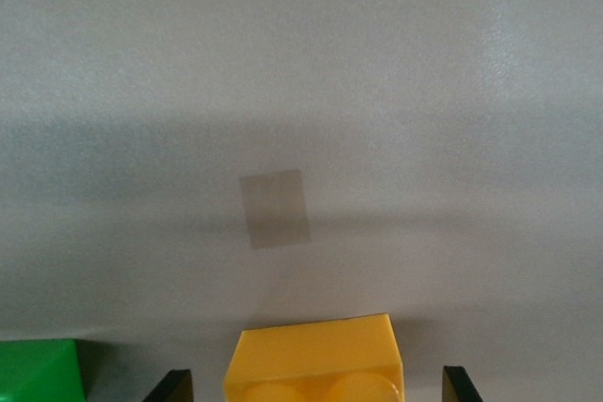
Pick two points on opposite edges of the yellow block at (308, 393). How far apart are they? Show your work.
Physical size ≈ 6.3 cm
Opposite edges: (225, 395), (403, 392)
Apparent size = √((403 − 225)² + (395 − 392)²) = 178 px
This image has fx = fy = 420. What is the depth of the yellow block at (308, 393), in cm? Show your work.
Depth = focal length × physical size / apparent size = 420 × 6.3 / 178 = 14.9 cm
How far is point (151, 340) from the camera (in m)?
0.179
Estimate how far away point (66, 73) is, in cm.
15.4
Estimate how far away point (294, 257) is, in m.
0.175
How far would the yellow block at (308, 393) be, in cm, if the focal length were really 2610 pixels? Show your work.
Depth = focal length × physical size / apparent size = 2610 × 6.3 / 178 = 92.4 cm
